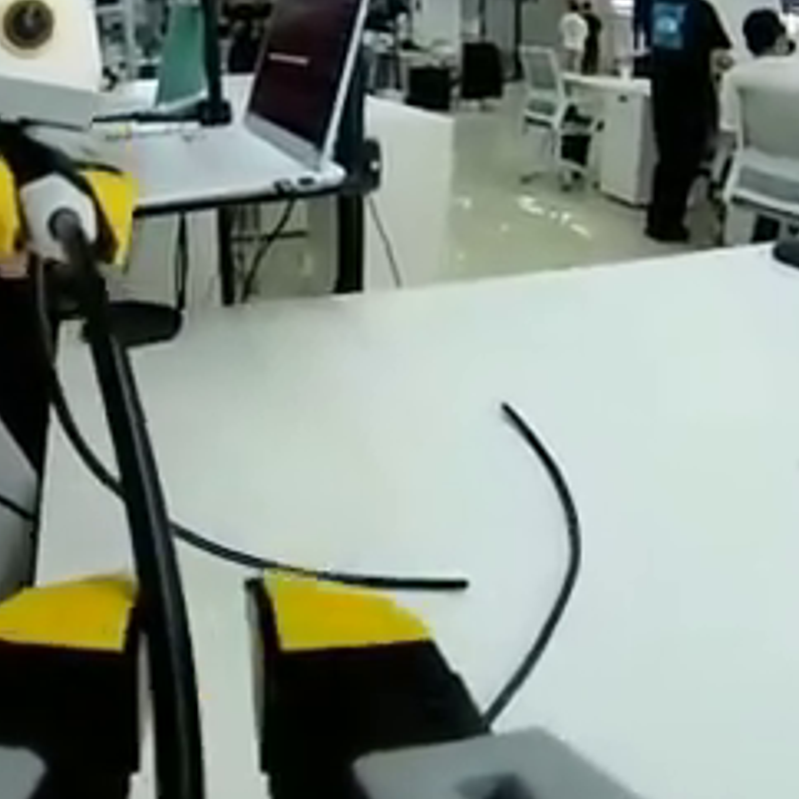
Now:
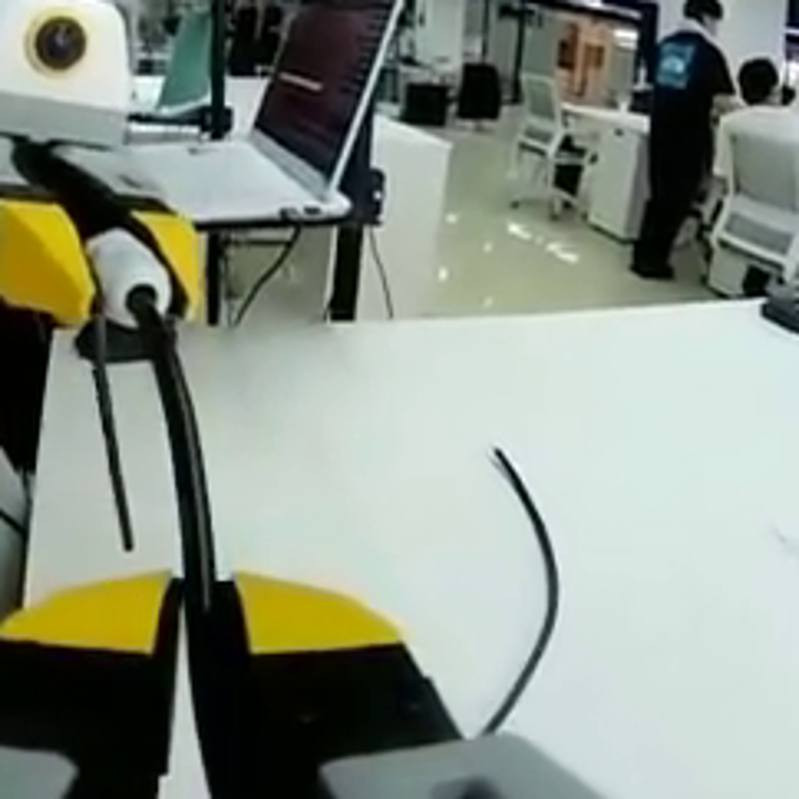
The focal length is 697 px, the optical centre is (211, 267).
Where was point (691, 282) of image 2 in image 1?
[706, 240]
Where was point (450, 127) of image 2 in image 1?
[455, 108]
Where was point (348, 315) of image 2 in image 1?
[356, 287]
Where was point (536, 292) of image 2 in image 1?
[548, 258]
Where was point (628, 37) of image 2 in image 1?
[625, 4]
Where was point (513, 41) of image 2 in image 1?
[510, 17]
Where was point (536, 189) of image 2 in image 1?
[545, 162]
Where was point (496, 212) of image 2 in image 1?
[508, 190]
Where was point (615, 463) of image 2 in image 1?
[632, 412]
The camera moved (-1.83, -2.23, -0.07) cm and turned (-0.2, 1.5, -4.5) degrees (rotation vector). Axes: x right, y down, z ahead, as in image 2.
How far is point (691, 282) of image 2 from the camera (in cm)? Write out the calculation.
Same point in image 1: (706, 240)
Lens distortion: too large to triangulate
Estimated depth ≈ 297.9 cm
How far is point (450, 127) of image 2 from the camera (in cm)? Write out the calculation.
Same point in image 1: (455, 108)
Lens distortion: too large to triangulate
Estimated depth ≈ 513.6 cm
